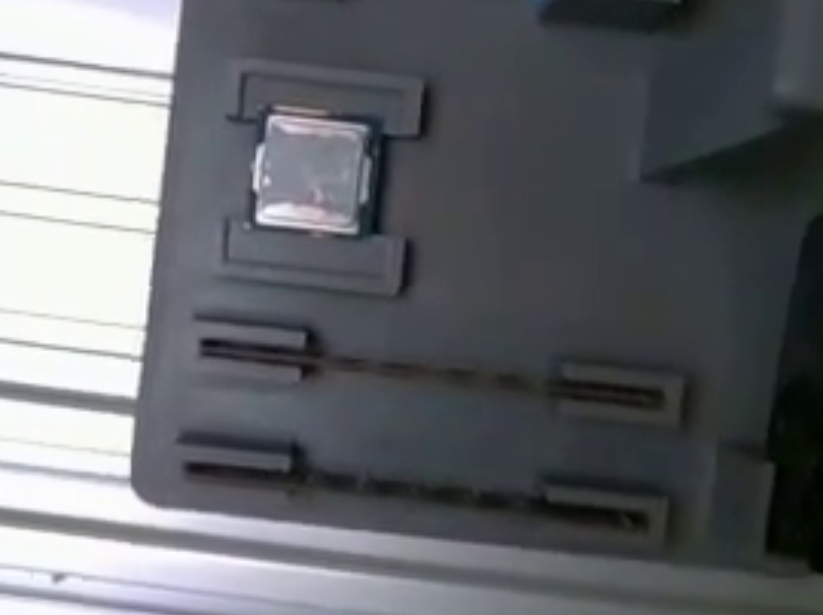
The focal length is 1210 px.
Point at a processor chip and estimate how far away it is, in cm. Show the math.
Position in the image: (315, 159)
Edge pixels: (253, 166), (374, 181)
Apparent size = √((374 − 253)² + (181 − 166)²) = 122 px
Actual size ≈ 3.6 cm
Distance from the camera = focal length × actual size ÷ apparent size = 1210 × 3.6 ÷ 122 = 35.7 cm
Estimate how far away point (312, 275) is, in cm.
35.5
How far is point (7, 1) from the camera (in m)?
0.369
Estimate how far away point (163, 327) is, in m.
0.365
